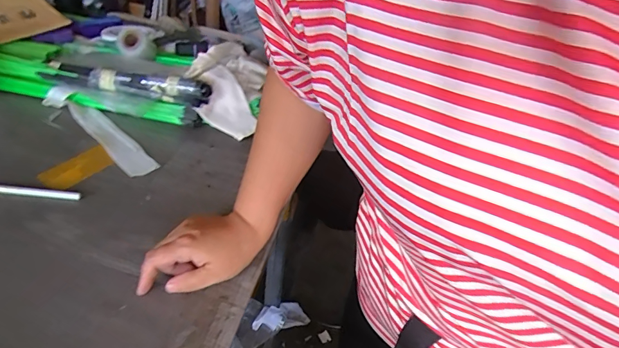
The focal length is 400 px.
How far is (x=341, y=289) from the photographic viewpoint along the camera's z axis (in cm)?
135.2

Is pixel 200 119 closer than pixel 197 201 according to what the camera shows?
No

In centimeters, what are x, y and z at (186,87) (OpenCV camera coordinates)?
(-18.7, -13.1, 59.4)

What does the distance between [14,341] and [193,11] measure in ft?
8.071

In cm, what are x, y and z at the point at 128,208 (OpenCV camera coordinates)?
(-22.5, 4.3, 48.2)

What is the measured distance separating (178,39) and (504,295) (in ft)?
2.620

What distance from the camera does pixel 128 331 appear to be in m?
0.360

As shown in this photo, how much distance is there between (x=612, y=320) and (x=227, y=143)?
0.514m

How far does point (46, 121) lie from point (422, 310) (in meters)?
0.599

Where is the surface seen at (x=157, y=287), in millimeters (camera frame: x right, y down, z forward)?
(-155, 116, 395)

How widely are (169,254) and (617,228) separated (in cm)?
34.0

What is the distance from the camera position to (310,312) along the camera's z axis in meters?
1.283

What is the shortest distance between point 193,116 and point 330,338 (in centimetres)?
87.4

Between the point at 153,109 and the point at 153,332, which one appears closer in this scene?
the point at 153,332

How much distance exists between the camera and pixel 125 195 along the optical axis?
496 mm

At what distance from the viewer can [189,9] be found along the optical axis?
2.446m

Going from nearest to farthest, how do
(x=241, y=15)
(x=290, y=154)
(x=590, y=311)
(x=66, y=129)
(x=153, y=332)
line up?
1. (x=590, y=311)
2. (x=153, y=332)
3. (x=290, y=154)
4. (x=66, y=129)
5. (x=241, y=15)

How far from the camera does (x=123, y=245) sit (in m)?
0.440

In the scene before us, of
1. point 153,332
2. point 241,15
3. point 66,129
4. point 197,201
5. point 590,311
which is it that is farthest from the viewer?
point 241,15

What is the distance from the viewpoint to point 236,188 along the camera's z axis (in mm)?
521

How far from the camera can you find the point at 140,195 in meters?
0.498

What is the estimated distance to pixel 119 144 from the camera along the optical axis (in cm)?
56.0
